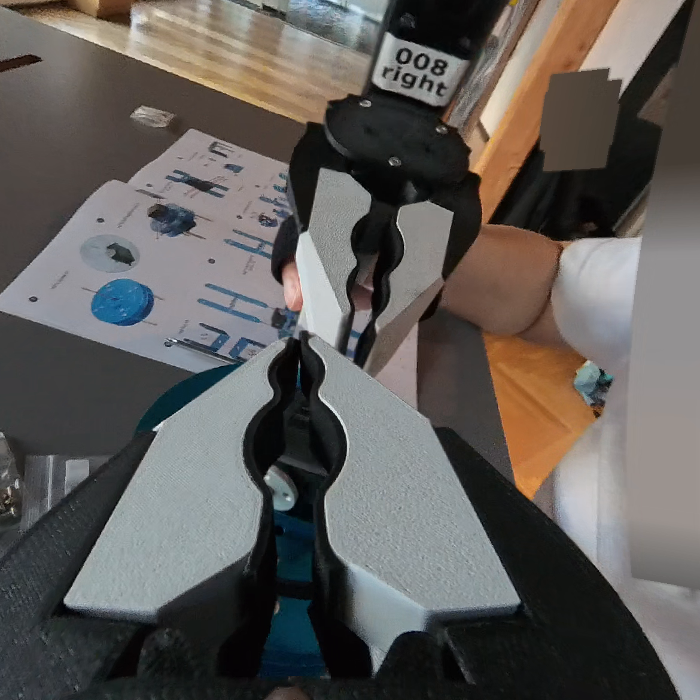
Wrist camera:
The distance between the camera and pixel (574, 621) comes out to six centimetres.
The z-distance from the camera to pixel (231, 382) is eleven centimetres.
Taking depth into account, pixel (63, 529) and pixel (233, 468) are three centimetres apart.
The distance separating pixel (136, 499) and pixel (231, 382) is roughly four centimetres.
Pixel (231, 608) appears at a camera distance of seven centimetres.
The camera sees pixel (136, 499) at a depth of eight centimetres.
Seen from the camera, pixel (15, 399) lies at a depth of twenty-four centimetres.
The vector from pixel (15, 399) to pixel (231, 608) has a length of twenty-three centimetres.
